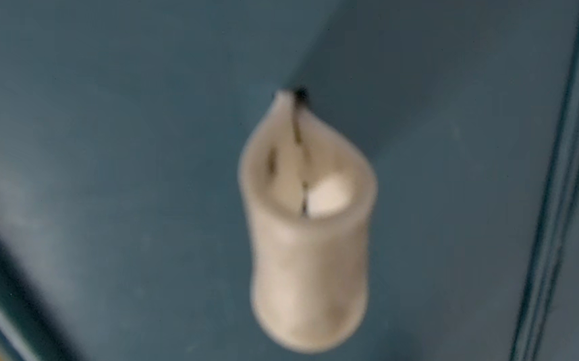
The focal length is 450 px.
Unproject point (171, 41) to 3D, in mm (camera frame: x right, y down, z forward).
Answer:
(-10, -12, 47)

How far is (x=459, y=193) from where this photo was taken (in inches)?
2.29

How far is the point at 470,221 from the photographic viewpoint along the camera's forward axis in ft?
0.201

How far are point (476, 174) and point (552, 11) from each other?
0.020 metres

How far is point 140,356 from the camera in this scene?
69 millimetres

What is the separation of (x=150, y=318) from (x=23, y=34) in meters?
0.035

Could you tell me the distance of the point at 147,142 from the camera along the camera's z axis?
52 millimetres

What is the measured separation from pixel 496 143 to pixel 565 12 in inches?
0.62

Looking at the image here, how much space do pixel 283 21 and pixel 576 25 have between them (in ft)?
0.106

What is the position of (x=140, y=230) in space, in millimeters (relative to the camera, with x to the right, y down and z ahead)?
(-16, 6, 57)

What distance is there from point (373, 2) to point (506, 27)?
0.015m

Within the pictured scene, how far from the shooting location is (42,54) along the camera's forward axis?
1.89 inches

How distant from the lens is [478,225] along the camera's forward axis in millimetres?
62

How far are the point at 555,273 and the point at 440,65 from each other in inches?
1.69

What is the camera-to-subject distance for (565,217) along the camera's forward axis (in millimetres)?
61

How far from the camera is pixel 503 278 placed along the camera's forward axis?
6.9 cm

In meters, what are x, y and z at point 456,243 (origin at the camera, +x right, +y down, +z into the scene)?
(0.025, 0.009, 0.063)

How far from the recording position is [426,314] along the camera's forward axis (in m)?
0.071
